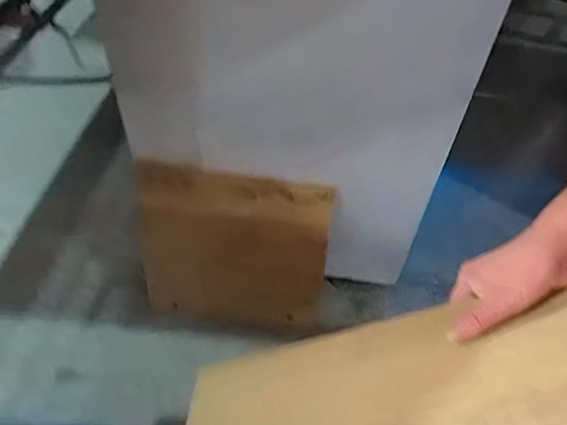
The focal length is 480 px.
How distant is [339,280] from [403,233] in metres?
0.196

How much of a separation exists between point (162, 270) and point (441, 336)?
751mm

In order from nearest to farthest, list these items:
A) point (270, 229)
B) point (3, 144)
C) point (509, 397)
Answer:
1. point (509, 397)
2. point (270, 229)
3. point (3, 144)

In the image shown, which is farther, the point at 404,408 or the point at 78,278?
the point at 78,278

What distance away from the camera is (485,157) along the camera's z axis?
168.3 cm

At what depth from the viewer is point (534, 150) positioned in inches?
65.81

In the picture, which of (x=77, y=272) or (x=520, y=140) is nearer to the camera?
(x=77, y=272)

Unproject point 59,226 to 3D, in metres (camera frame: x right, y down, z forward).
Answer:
(-0.452, 0.028, 1.013)

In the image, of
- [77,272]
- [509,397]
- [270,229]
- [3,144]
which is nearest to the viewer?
[509,397]

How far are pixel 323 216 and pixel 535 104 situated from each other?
1.189m

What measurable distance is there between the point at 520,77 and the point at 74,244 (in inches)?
61.13

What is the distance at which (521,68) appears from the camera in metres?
1.683

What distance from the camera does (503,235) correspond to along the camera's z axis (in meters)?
1.648

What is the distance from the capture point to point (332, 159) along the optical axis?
85.0cm

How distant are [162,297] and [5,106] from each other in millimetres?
795

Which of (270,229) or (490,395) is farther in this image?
(270,229)

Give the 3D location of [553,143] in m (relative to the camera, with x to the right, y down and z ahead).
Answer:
(0.974, -0.249, 1.672)

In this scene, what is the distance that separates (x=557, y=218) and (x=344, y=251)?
63.9cm

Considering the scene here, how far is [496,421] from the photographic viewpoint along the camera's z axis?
341 mm

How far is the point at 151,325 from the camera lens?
1.134 metres

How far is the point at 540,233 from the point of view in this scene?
0.396 m

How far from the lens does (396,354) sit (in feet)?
1.361

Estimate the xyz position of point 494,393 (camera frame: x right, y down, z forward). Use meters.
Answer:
(0.161, 0.138, 0.357)
